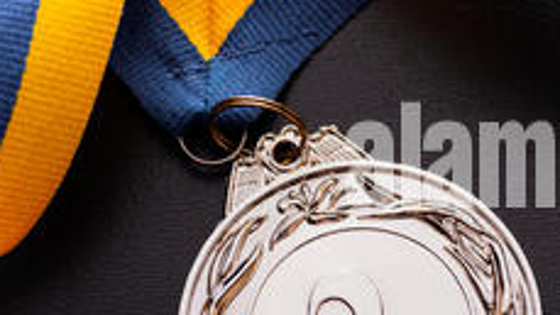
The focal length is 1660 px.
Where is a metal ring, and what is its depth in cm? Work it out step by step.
Position in the image: (253, 103)
Endpoints: (211, 120), (304, 123)
Apparent size = √((304 - 211)² + (123 - 120)²) = 93 px
True size ≈ 1.3 cm
Depth = focal length · true size / apparent size = 1660 · 1.3 / 93 = 23.2 cm
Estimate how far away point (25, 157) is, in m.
0.23
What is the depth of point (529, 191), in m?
0.24
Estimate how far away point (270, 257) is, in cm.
22.8
